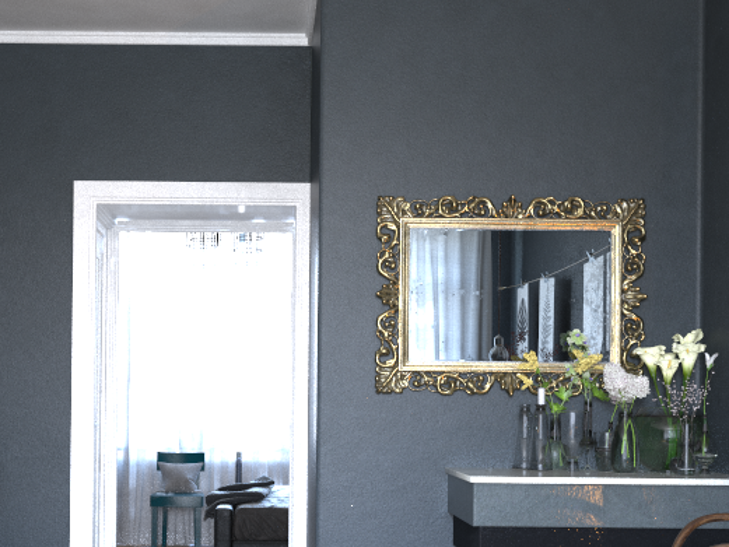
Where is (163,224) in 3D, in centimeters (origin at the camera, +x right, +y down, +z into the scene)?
(-112, -27, 691)

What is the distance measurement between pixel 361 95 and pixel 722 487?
78.9 inches

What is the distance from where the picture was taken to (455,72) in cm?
501

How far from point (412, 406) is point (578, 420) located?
2.10 ft

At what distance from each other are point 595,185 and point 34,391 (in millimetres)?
2784

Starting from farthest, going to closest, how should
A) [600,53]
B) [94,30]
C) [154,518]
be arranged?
[154,518], [94,30], [600,53]

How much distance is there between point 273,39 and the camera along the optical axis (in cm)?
612

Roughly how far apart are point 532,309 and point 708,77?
44.2 inches

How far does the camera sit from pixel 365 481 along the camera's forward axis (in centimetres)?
482

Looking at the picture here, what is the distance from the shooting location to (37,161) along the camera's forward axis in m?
5.98

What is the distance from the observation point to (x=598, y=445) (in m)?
4.70

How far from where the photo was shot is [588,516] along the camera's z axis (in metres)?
4.27

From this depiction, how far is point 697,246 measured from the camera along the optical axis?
16.5 feet

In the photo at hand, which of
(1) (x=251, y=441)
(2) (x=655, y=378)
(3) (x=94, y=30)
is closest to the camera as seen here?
(2) (x=655, y=378)

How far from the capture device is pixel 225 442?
10.4 meters

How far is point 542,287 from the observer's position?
4.93 meters

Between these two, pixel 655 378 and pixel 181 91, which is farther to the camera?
pixel 181 91

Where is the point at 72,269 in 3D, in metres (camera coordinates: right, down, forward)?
(-1.41, -0.02, 5.94)

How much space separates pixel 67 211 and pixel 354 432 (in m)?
2.02

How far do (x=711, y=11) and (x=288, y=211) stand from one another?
2445 millimetres

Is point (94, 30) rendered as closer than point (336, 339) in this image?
No

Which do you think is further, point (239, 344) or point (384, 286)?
point (239, 344)

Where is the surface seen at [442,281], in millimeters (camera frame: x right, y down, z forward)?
(303, 36, 4901)
